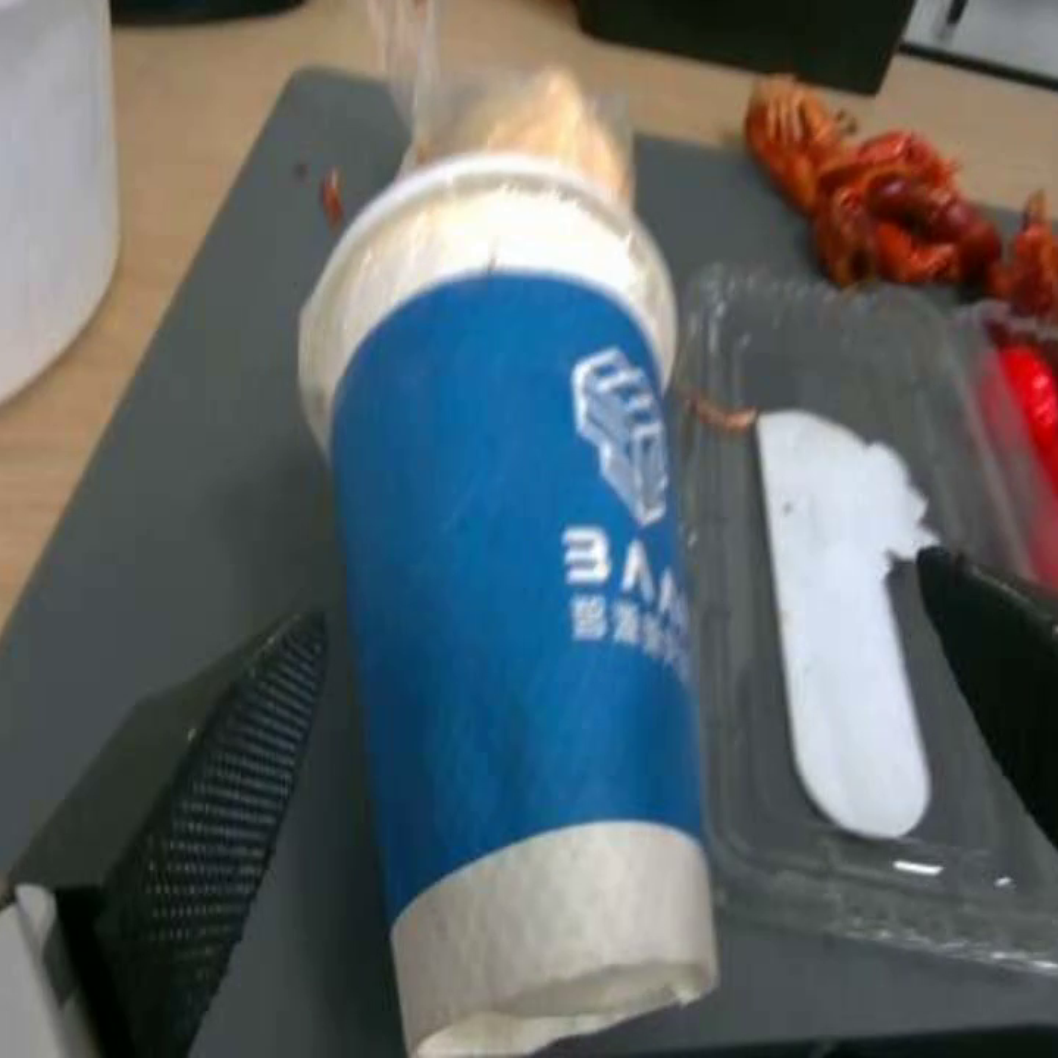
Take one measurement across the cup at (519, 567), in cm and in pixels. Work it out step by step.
Actual size ≈ 6.7 cm
Endpoints: (347, 595), (681, 541)
Size in the image = √((681 − 347)² + (595 − 541)²) = 338 px
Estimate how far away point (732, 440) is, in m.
0.26
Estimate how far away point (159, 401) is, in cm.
22.9
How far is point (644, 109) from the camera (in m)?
0.44
